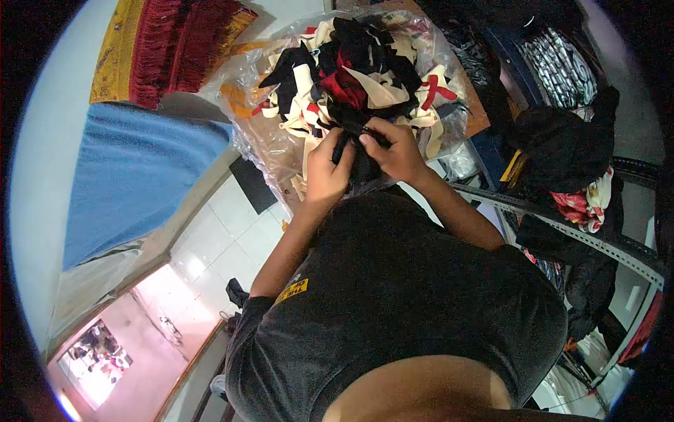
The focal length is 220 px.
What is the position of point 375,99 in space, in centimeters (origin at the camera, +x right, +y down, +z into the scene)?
(8.4, -28.2, 47.2)

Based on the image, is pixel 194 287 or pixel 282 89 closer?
pixel 282 89

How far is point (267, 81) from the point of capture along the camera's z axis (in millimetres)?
527

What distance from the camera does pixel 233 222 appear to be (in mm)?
1527

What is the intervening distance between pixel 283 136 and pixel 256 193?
92.9 centimetres

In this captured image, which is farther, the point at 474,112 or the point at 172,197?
the point at 172,197

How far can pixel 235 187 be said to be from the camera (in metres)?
1.46

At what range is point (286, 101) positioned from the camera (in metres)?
0.59

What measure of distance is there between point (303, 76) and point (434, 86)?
374mm

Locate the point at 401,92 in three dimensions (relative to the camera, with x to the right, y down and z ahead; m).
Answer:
(0.158, -0.323, 0.491)

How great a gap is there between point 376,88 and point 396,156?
0.26 m

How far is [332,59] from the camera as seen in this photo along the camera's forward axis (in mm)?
453

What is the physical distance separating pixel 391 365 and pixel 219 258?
1904 mm

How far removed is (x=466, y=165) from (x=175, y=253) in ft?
8.59

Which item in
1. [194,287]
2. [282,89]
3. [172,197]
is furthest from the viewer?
[194,287]

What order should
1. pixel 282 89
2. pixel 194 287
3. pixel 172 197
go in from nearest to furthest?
pixel 282 89 → pixel 172 197 → pixel 194 287

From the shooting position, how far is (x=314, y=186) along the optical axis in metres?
0.34

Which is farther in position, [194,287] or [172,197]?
[194,287]

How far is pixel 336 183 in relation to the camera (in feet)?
1.10

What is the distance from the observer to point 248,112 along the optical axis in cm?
61.4

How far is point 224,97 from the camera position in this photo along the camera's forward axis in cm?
50.5

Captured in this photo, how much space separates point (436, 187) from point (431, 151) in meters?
0.31

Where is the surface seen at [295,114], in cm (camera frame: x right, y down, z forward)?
(-14.1, -30.6, 59.5)
